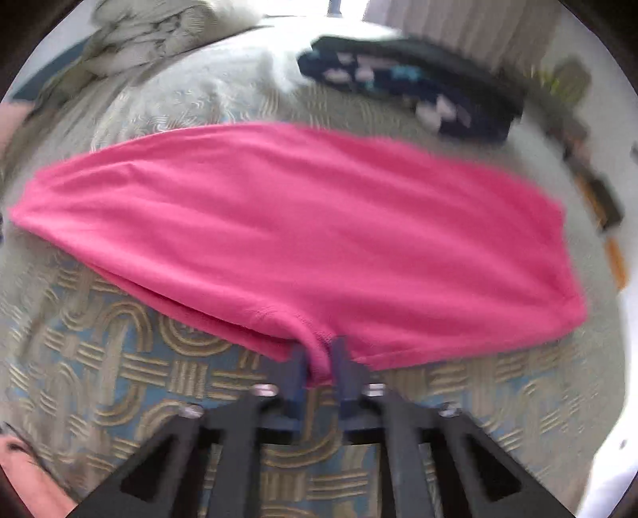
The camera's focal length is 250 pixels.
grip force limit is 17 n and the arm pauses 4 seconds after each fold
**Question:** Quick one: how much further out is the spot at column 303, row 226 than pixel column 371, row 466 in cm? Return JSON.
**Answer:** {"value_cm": 4.6}

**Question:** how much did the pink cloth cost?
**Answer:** can't tell from the photo

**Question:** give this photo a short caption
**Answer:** gripper at the edge of pink fabric on a bed

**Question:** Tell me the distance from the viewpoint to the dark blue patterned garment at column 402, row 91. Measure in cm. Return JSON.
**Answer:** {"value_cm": 22.9}

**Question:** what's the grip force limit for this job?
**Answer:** the grip force limit is 17 n.

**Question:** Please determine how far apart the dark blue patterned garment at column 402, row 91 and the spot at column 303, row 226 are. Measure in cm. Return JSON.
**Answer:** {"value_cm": 24.1}

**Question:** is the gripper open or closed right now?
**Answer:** it's nearly closed, with just a small gap between the fingertips.

